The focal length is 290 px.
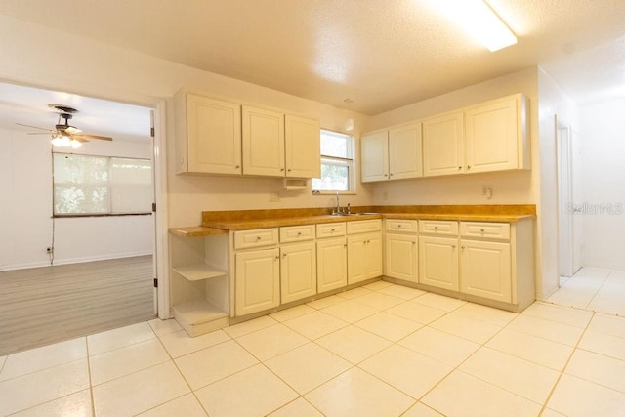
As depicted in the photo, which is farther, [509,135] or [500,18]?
[509,135]

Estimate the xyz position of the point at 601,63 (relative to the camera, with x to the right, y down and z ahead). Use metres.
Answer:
(2.95, -1.48, 3.00)

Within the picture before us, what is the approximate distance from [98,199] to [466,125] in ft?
22.0

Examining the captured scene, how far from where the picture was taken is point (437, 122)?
354 cm

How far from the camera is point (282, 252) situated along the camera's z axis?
2867 millimetres

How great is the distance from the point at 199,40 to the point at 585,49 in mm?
3475

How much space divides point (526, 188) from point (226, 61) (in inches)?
132

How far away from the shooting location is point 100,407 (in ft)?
5.17

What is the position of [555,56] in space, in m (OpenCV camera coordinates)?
(2.33, -1.46, 2.82)

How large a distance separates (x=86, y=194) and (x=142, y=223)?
113cm

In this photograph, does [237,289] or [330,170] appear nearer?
[237,289]

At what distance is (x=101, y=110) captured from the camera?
4227 mm

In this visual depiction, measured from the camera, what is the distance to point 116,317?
285 centimetres

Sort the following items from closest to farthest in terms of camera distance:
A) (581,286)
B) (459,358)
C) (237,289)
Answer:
(459,358)
(237,289)
(581,286)

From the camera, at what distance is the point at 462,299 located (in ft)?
10.2

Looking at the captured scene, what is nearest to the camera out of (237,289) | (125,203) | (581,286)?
(237,289)

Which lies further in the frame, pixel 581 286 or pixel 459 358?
pixel 581 286

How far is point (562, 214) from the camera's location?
151 inches

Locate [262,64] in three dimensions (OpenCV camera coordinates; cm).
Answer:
(-50, -142, 292)

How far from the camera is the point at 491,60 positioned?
289 centimetres

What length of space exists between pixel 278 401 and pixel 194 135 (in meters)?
2.21

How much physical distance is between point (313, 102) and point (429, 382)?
11.1 feet

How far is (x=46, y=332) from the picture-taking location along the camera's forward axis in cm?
252
